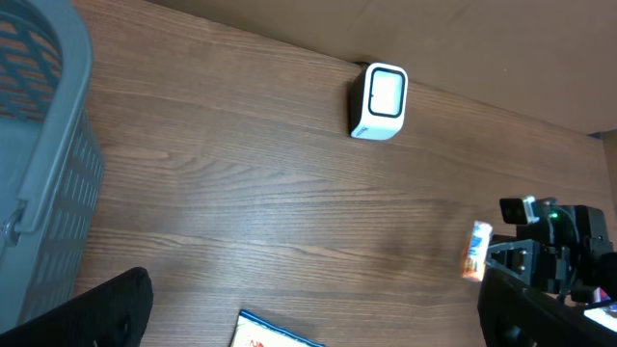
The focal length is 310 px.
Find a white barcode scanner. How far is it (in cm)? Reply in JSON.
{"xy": [378, 93], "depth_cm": 55.4}
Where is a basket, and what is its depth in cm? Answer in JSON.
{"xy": [52, 167], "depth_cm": 20.0}
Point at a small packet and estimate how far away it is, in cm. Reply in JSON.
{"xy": [474, 258], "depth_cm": 41.8}
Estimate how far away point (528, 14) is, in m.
0.51
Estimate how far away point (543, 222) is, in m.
0.45
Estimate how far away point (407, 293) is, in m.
0.58
